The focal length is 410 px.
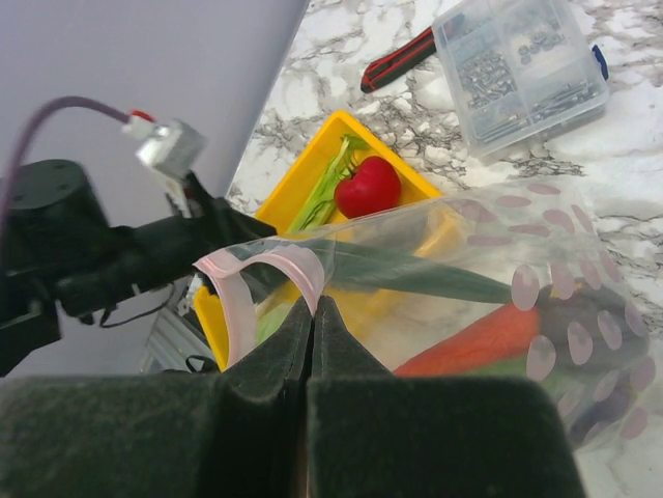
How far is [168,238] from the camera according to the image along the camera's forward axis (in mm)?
348

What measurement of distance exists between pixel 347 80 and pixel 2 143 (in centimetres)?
49.6

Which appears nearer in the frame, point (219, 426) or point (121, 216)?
point (219, 426)

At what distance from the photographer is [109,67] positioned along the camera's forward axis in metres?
0.605

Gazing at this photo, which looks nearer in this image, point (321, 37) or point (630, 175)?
point (630, 175)

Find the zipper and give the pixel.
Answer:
(271, 259)

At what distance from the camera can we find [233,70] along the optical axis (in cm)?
74.4

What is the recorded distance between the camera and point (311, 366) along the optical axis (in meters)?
0.086

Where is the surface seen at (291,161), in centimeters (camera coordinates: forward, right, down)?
(67.0, -7.0, -14.8)

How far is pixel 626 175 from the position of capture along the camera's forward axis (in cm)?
37.8

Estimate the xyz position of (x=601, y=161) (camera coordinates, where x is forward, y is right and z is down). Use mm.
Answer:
(394, 262, -88)

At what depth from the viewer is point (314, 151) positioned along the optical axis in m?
0.564

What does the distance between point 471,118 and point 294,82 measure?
36.6cm

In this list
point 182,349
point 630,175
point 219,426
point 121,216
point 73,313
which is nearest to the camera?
point 219,426

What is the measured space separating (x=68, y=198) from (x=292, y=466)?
28.3 cm

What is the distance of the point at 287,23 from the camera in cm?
79.2

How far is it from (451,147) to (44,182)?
0.415 meters

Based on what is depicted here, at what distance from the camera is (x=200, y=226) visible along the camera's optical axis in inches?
13.88
